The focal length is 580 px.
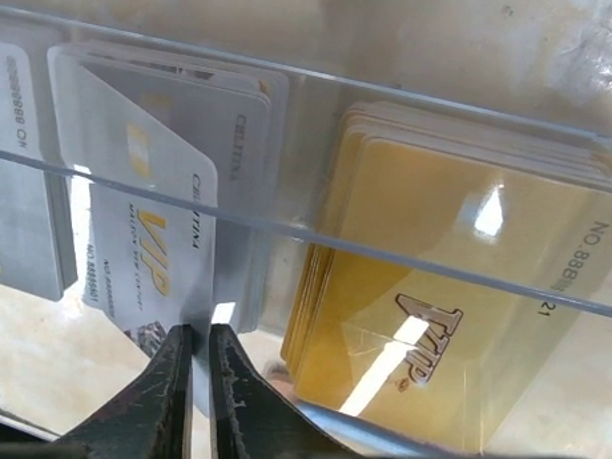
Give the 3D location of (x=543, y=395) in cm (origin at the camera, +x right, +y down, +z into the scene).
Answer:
(7.1, 5.0, 18.3)

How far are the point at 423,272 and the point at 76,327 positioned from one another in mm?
145

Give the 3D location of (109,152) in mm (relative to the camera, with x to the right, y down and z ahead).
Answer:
(-47, -19, 133)

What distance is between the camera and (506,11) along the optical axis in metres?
0.125

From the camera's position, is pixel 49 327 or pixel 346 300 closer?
pixel 346 300

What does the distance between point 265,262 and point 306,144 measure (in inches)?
1.56

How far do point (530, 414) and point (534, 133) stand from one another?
9.6 cm

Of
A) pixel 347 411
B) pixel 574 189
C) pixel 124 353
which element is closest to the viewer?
pixel 574 189

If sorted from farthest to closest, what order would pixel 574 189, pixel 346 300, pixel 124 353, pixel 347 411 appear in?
1. pixel 124 353
2. pixel 347 411
3. pixel 346 300
4. pixel 574 189

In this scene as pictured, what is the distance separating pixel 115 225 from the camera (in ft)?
0.471

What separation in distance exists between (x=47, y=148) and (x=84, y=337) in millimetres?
98

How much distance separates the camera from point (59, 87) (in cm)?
13.5

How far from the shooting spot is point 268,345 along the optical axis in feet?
0.645

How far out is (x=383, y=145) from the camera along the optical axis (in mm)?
120

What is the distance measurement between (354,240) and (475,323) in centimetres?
3.5

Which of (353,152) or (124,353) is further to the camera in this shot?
(124,353)

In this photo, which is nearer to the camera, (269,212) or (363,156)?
(363,156)

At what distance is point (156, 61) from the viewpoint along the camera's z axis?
13.3cm

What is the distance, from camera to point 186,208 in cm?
12.4

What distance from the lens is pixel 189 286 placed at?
0.134m

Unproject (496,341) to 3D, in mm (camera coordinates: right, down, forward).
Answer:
(44, 26, 142)

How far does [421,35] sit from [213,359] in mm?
82

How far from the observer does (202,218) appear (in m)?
0.122
